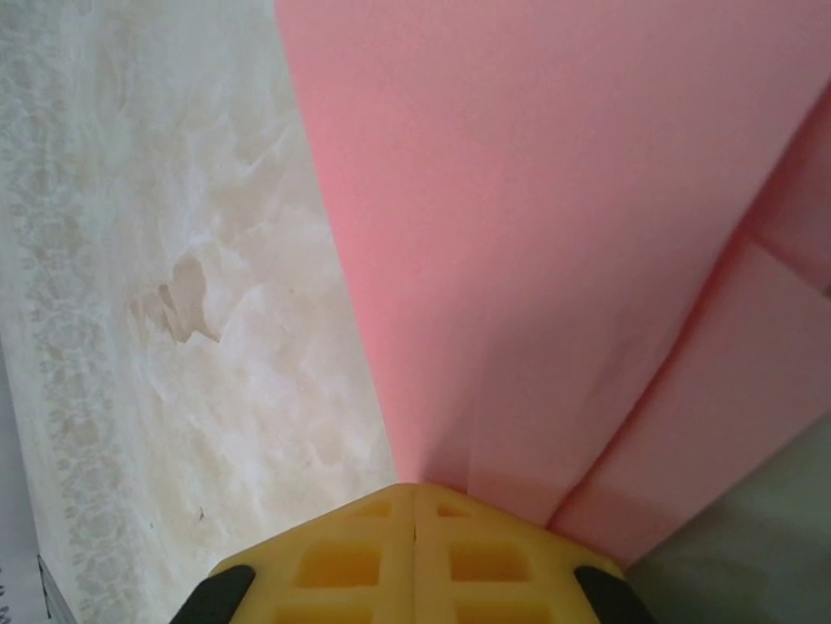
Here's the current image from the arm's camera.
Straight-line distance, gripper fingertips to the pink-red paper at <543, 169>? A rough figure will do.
roughly 6 centimeters
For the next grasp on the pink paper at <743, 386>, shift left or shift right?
right
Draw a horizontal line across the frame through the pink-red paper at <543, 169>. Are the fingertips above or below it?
below
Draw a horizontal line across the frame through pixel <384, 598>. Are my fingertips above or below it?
above
